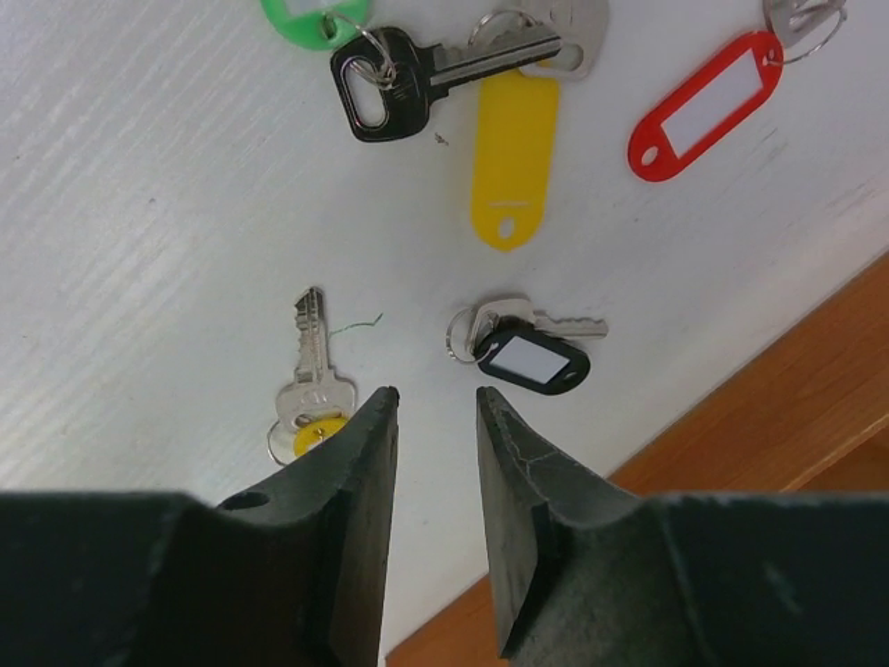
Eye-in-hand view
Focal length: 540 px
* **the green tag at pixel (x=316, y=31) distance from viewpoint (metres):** 0.113
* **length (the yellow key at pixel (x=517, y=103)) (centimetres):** 4.4
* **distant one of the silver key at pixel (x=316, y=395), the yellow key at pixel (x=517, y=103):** silver key
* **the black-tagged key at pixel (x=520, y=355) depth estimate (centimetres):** 18.3
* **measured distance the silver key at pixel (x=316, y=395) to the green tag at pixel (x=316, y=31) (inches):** 4.0
